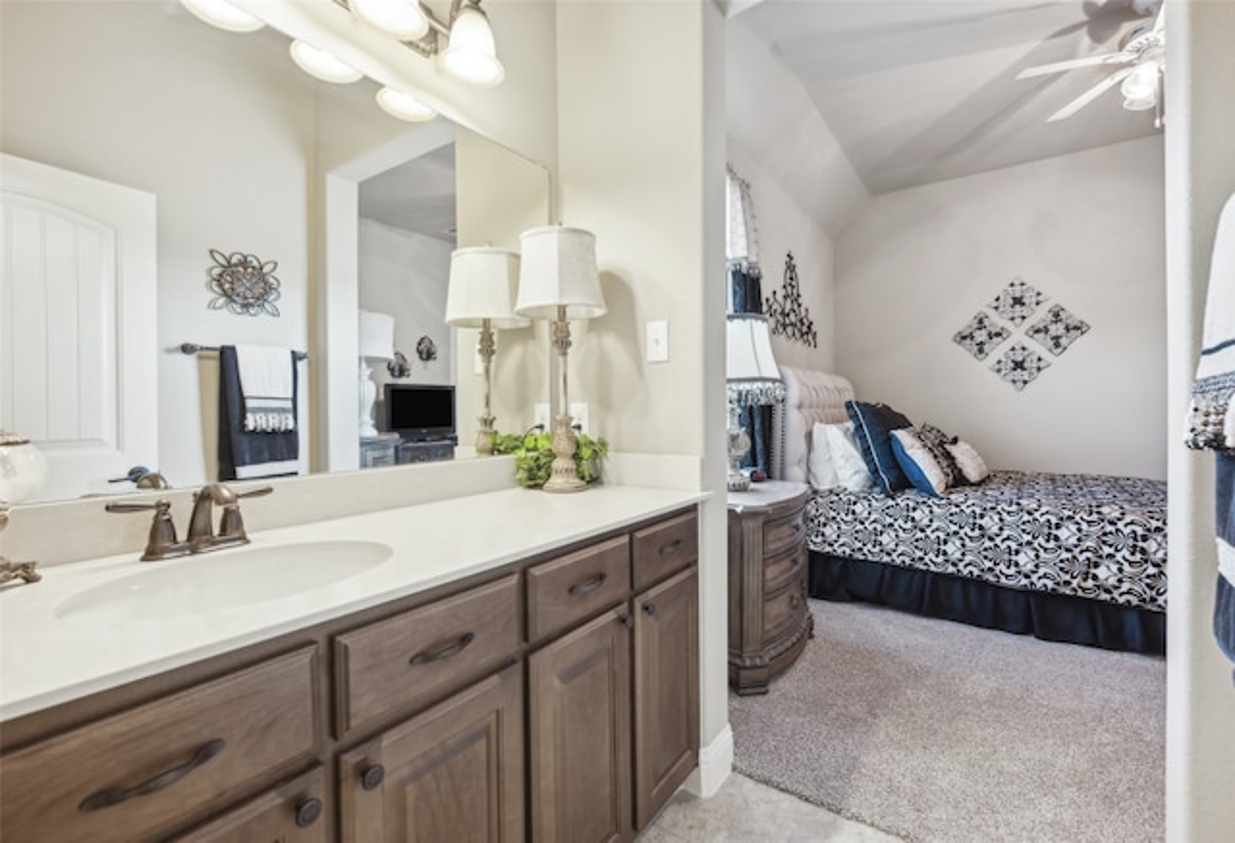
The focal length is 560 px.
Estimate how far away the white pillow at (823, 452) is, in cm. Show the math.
Edges: (818, 422), (824, 491)
True size ≈ 41.5 cm
Apparent size = √((824 − 818)² + (491 − 422)²) = 69 px
Depth = focal length × true size ÷ apparent size = 560 × 41.5 ÷ 69 = 336.8 cm
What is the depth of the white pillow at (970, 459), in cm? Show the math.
Edges: (957, 440), (982, 482)
True size ≈ 30.3 cm
Apparent size = √((982 − 957)² + (482 − 440)²) = 49 px
Depth = focal length × true size ÷ apparent size = 560 × 30.3 ÷ 49 = 346.3 cm
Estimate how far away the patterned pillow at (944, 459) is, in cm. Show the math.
Edges: (924, 422), (964, 485)
True size ≈ 43.9 cm
Apparent size = √((964 − 924)² + (485 − 422)²) = 75 px
Depth = focal length × true size ÷ apparent size = 560 × 43.9 ÷ 75 = 327.8 cm
